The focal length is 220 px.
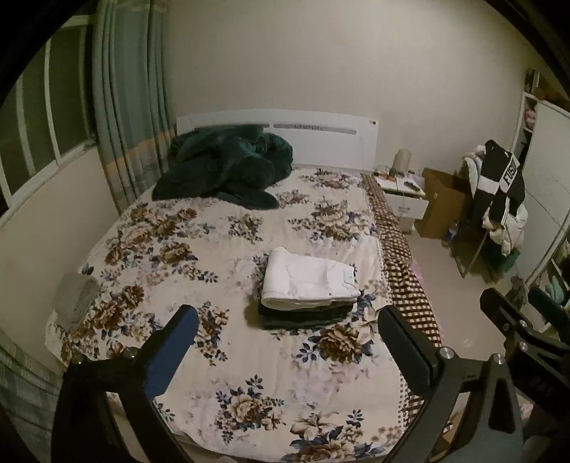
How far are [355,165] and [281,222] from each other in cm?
109.7

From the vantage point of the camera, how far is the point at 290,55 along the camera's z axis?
51.94 inches

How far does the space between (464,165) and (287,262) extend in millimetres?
1930

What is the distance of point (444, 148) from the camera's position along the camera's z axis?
163.4 cm

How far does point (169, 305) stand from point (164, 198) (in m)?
0.853

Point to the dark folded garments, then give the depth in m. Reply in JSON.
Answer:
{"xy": [306, 317], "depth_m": 0.681}

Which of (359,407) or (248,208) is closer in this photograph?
(359,407)

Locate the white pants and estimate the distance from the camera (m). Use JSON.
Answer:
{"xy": [309, 281], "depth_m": 0.661}

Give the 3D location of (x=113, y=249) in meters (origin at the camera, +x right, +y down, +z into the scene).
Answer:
(-0.953, 0.040, 0.917)

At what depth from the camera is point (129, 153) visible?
1.263 meters

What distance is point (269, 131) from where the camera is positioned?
5.685ft

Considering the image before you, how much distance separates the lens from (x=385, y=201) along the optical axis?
1.408 metres

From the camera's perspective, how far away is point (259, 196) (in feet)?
4.170

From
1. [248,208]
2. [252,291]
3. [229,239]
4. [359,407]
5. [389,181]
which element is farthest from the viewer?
[389,181]

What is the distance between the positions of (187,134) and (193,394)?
6.453ft

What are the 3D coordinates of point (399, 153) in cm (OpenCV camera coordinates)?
(104.4, -83.0, 174.4)

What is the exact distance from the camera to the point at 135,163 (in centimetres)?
136.0

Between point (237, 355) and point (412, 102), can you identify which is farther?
point (412, 102)

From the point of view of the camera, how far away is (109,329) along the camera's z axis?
1.971 ft
